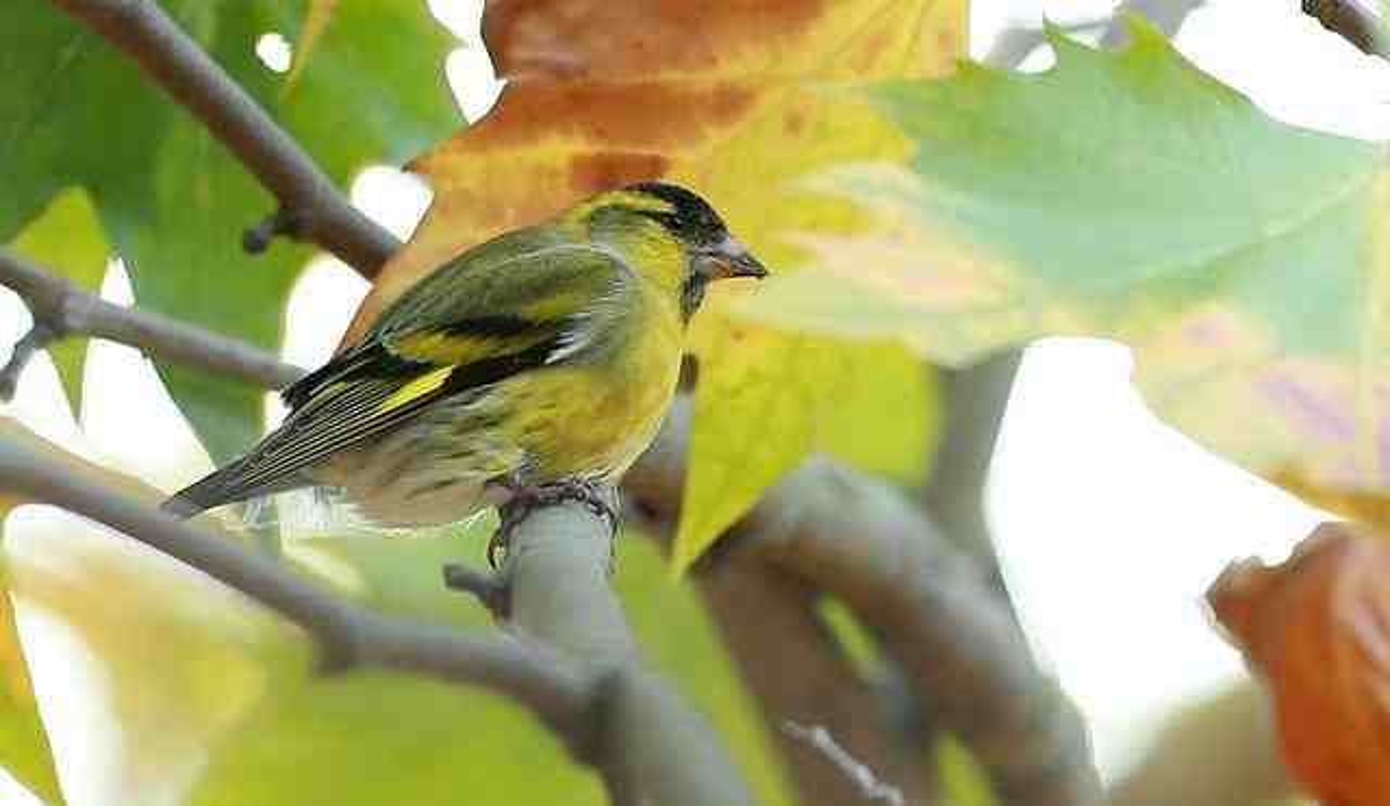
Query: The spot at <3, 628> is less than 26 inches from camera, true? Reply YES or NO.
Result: YES
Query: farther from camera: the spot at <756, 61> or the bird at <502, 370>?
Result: bird at <502, 370>
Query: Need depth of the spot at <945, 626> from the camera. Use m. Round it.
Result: 0.67
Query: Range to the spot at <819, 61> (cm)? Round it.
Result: 46
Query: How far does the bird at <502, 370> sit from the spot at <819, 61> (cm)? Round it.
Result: 18
